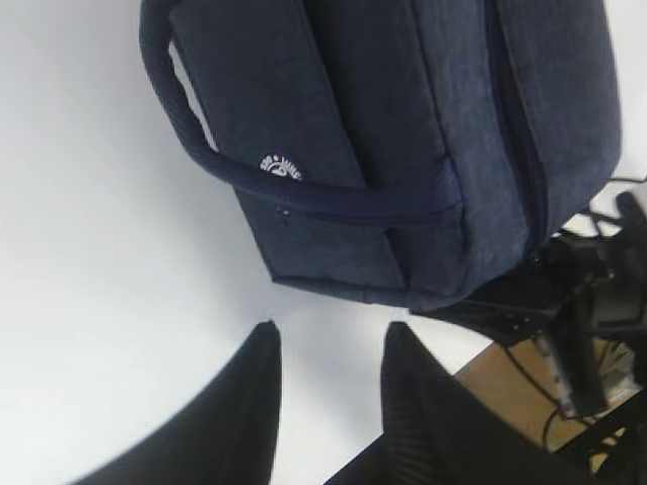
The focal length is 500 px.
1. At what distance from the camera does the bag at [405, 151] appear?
Approximately 19cm.
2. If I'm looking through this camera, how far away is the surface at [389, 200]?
Close to 19cm.
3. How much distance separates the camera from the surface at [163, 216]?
Estimated at 30cm.
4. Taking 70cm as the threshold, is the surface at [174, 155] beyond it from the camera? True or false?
False.
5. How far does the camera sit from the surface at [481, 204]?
Its depth is about 18cm.
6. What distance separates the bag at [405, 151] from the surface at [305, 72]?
I'd say 6cm.
